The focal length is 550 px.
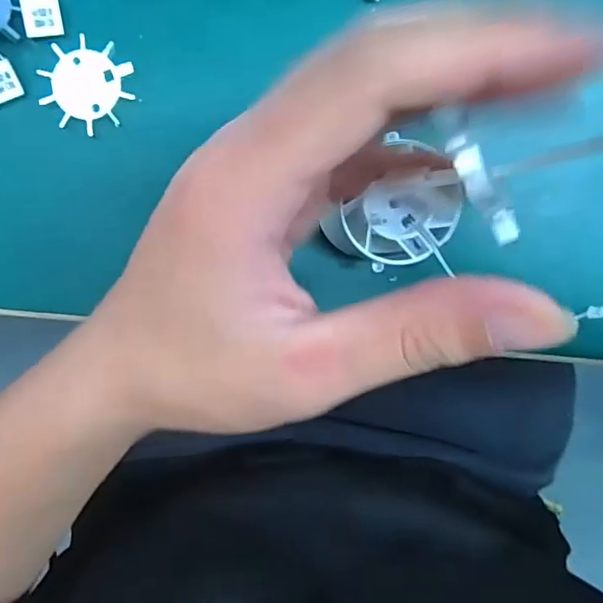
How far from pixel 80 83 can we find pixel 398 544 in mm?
291

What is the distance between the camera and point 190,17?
0.227 metres

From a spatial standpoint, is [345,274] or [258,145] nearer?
[258,145]

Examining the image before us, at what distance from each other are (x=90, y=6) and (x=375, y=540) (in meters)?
0.313

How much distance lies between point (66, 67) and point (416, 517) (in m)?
0.308

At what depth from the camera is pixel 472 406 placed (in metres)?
0.464

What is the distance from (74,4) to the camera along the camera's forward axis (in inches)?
8.30

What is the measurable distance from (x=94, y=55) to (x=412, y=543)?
0.302 metres

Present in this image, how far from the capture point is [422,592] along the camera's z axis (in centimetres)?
30.2

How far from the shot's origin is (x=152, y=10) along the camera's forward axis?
0.222m

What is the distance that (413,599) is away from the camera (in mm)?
298

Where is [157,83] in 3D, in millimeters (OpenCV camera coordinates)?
(-64, -97, 228)

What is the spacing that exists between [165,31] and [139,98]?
0.104 feet

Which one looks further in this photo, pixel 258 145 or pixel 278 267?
pixel 278 267

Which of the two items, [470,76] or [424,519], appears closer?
[470,76]

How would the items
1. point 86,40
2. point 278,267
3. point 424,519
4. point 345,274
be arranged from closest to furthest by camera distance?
point 278,267
point 86,40
point 345,274
point 424,519

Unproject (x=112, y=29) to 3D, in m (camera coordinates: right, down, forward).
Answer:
(-0.082, -0.118, 0.217)

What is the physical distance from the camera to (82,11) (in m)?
0.212

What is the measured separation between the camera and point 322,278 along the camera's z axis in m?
0.261

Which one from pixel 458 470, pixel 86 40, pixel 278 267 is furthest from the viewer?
pixel 458 470

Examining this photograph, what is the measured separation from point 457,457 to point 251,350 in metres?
0.348

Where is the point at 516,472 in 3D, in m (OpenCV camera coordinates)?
(0.156, 0.125, 0.460)

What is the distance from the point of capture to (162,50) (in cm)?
22.6
